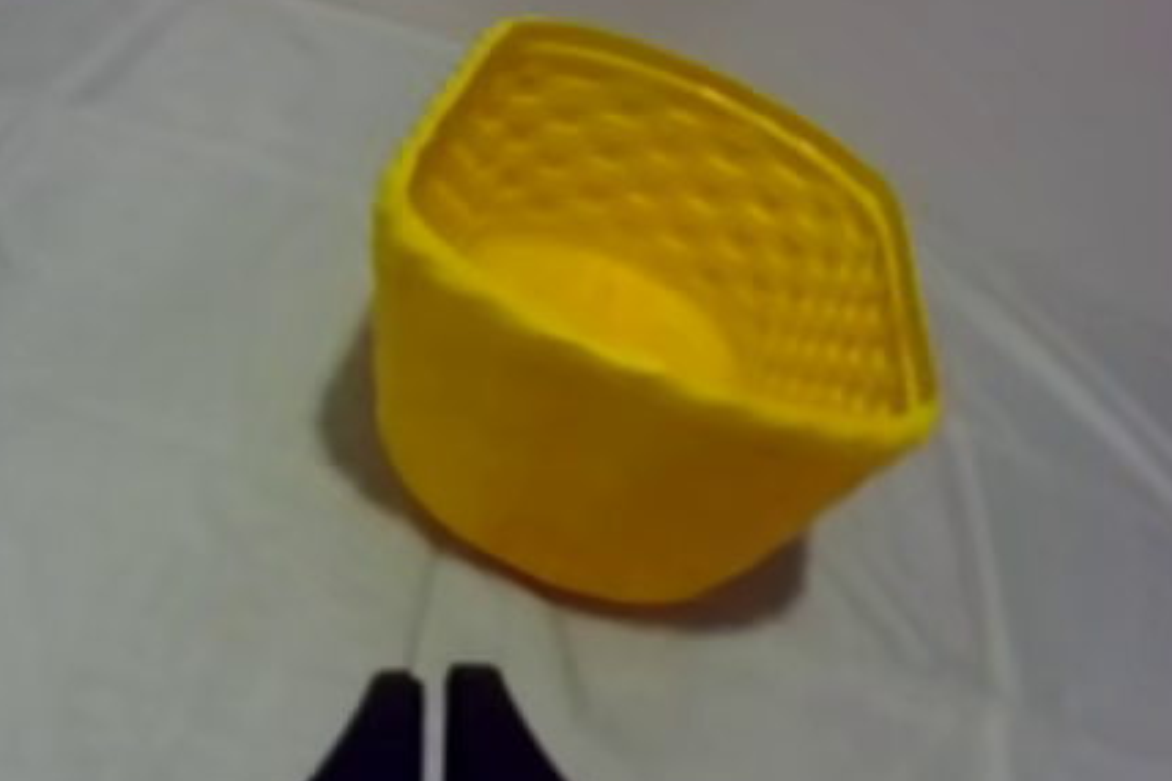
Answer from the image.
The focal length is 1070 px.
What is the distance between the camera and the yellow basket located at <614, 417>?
about 27.6 centimeters

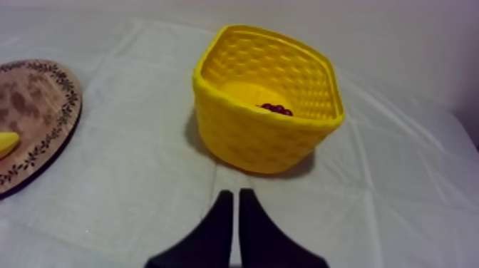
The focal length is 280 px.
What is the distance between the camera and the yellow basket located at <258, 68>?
about 46.3 centimeters

